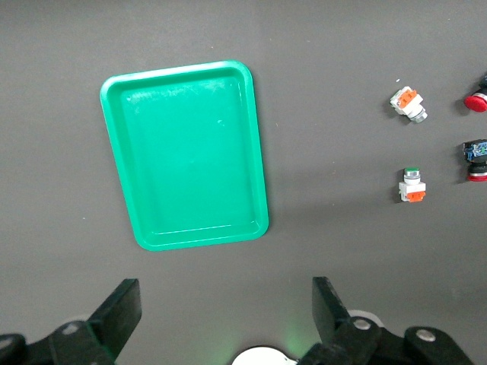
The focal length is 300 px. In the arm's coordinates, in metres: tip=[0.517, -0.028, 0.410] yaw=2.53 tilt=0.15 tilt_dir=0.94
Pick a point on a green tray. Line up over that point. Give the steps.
Green tray: pixel (181, 123)
Spot straight below the gripper: (240, 166)
Error right in the picture ≈ -0.107 m
Error up in the picture ≈ 0.083 m
Picture right, in the arm's axes = (cos(yaw), sin(yaw)) = (cos(2.53), sin(2.53)) = (-0.819, 0.574)
Picture up, in the arm's axes = (-sin(yaw), cos(yaw)) = (-0.574, -0.819)
Move = error right × picture right + error up × picture up = -0.107 × (-0.819, 0.574) + 0.083 × (-0.574, -0.819) = (0.040, -0.129) m
Goal = tip + move = (0.517, -0.028) + (0.040, -0.129) = (0.557, -0.157) m
Length of the move = √(0.040² + (-0.129)²) = 0.135 m
Lined up before moving (within 0.02 m)? 0.135 ≥ 0.02, so no
